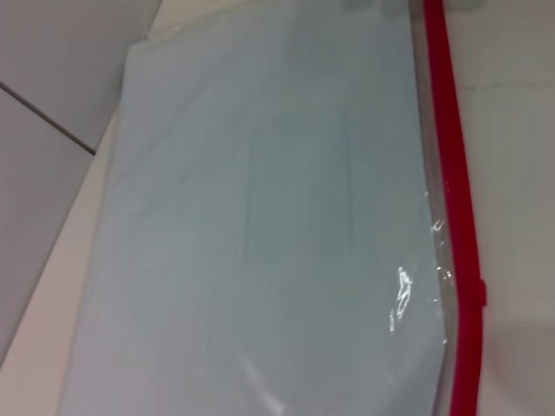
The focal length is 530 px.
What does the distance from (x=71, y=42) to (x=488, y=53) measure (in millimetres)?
271

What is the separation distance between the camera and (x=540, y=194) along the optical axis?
0.831ft

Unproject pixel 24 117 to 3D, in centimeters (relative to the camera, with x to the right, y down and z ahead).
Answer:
(-16.0, -6.0, 34.6)

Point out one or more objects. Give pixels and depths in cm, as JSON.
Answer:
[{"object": "bag", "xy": [261, 243], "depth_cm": 30.2}, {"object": "zipper", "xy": [460, 217], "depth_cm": 26.3}]

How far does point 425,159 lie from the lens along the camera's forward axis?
0.926 ft

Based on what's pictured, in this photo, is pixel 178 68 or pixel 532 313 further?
pixel 178 68

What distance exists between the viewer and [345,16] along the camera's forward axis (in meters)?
0.347

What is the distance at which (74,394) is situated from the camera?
12.50 inches

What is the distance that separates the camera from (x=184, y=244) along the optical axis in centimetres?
32.7

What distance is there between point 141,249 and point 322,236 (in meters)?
0.124

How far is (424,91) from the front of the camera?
30.2 centimetres

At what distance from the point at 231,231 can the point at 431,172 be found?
0.389ft

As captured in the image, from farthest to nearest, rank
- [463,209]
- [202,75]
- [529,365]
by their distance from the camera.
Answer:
[202,75], [463,209], [529,365]

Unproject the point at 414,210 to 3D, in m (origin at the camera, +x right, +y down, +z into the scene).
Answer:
(0.073, 0.000, 0.272)

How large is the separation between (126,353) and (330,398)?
0.423 ft

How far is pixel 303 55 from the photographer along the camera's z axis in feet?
1.145

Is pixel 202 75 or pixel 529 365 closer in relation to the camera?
pixel 529 365

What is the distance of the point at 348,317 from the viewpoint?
0.859 feet
